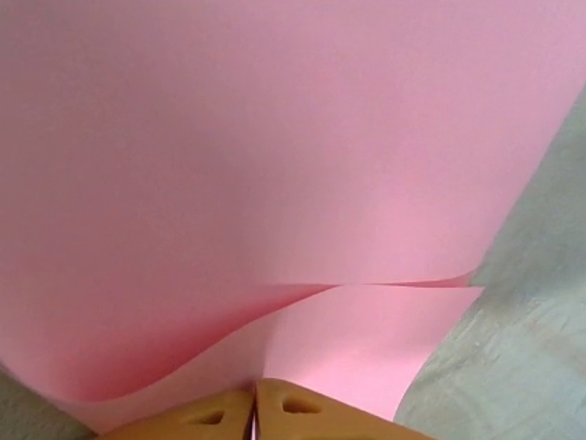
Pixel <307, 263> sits 8 centimeters from the camera.
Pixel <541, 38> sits 10 centimeters from the camera.
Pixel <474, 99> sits 9 centimeters from the camera.
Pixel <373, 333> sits 11 centimeters from the camera.
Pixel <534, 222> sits 14 centimeters from the camera.
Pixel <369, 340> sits 11 centimeters from the camera.
